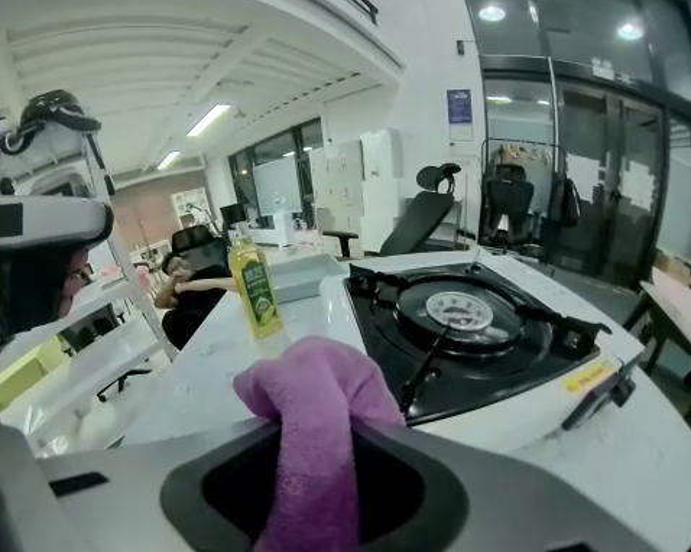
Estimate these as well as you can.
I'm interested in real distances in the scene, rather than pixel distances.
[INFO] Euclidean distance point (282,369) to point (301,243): 451 cm.
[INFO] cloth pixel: (320,438)
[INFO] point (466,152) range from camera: 251 cm.
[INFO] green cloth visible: No.
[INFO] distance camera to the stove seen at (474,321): 20 cm.
